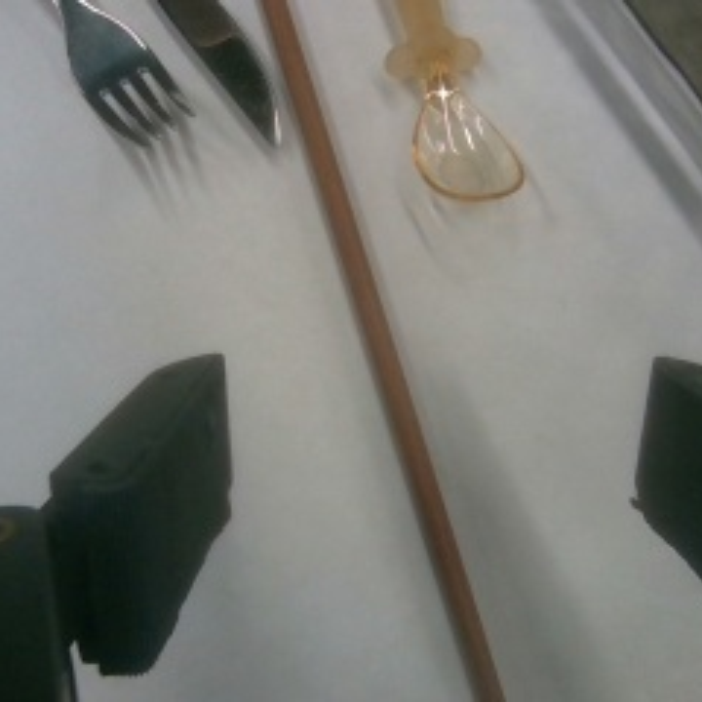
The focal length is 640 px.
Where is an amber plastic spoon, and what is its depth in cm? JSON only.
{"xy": [460, 144], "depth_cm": 17.9}
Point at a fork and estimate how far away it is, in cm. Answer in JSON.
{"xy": [115, 68], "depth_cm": 18.8}
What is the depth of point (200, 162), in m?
0.180
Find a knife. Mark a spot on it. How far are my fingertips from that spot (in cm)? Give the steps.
Where the fingertips would meet: pixel (426, 388), depth: about 11.2 cm
Knife: pixel (223, 57), depth: about 18.7 cm
Forward = object depth - fingertip depth = 18.7 - 11.2 = 7.5 cm
Right of the fingertips: about -5.4 cm
Down from the fingertips: about -9.3 cm
Straight-line distance = sqrt(forward^2 + right^2 + down^2) = sqrt(7.5^2 + (-5.4)^2 + (-9.3)^2) = 13.1 cm
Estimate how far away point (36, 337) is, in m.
0.166
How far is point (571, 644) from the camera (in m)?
0.143
